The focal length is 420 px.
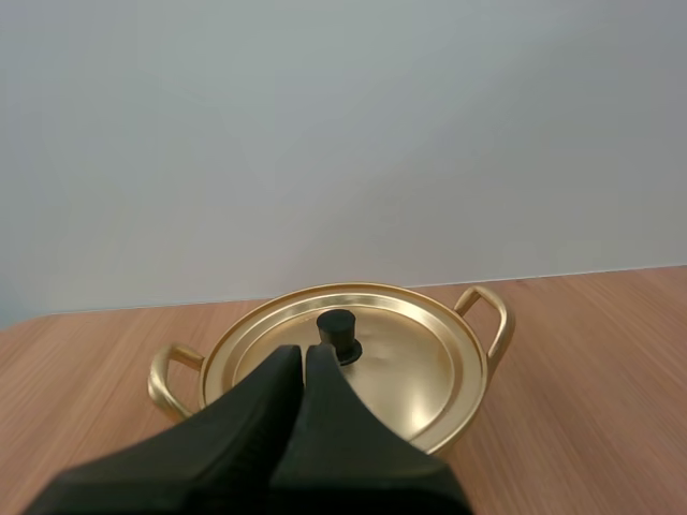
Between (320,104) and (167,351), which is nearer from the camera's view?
(167,351)

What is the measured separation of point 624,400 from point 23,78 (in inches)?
20.72

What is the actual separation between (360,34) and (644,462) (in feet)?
1.184

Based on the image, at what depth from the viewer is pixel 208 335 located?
395 mm

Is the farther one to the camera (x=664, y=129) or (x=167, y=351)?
(x=664, y=129)

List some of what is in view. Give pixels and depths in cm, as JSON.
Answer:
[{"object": "small black knob", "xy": [337, 333], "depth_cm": 24.0}]

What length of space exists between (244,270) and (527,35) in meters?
0.338

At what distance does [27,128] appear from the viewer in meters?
0.356

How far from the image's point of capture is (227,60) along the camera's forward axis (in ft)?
1.115

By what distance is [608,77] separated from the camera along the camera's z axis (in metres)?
0.364

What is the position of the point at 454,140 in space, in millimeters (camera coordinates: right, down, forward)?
(95, -107, 383)

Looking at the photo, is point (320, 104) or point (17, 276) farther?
point (17, 276)

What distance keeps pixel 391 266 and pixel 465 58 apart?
207 mm

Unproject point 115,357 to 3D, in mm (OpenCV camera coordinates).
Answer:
(-212, 91, 372)

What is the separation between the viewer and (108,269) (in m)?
0.425

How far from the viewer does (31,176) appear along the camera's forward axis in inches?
14.77

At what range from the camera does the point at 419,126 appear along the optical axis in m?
0.375

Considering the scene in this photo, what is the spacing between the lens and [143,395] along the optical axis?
328 mm
